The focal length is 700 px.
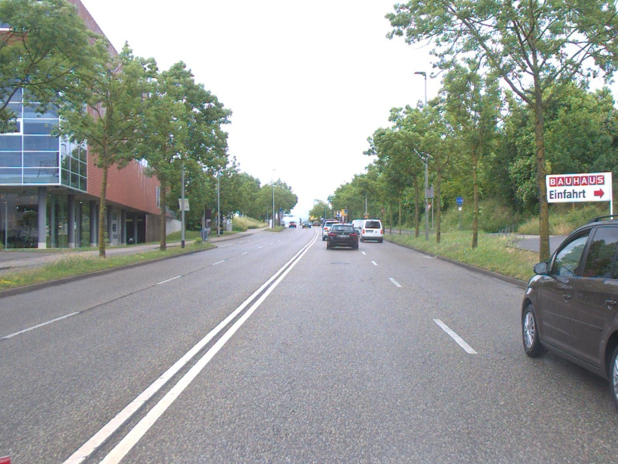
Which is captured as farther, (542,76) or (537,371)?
(542,76)

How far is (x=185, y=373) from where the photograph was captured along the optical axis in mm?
7338

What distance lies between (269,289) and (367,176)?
198 feet

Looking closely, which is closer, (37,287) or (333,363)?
(333,363)

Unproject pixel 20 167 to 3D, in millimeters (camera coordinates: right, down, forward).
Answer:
(-19810, -4258, 49209)

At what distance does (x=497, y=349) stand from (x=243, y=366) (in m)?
3.20

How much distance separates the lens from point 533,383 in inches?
268

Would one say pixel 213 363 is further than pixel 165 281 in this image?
No

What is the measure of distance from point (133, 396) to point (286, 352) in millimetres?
2470

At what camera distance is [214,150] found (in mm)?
39549

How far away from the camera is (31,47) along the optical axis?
18103mm

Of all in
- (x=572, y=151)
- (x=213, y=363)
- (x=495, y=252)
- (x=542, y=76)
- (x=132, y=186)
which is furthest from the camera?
(x=132, y=186)

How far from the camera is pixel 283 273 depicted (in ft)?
71.3

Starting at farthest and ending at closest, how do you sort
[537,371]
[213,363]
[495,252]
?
1. [495,252]
2. [213,363]
3. [537,371]

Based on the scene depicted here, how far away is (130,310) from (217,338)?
14.2 ft

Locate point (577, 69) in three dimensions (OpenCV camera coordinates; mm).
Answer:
(8331, -4784, 21182)

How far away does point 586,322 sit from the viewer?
21.1 feet

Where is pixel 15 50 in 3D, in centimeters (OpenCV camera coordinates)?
(-803, -474, 1959)

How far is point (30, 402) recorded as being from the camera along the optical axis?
638cm

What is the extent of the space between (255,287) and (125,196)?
56.6 meters

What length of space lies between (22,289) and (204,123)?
21181 millimetres

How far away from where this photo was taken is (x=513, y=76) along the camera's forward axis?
18286 mm

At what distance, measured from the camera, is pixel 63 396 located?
6.61m
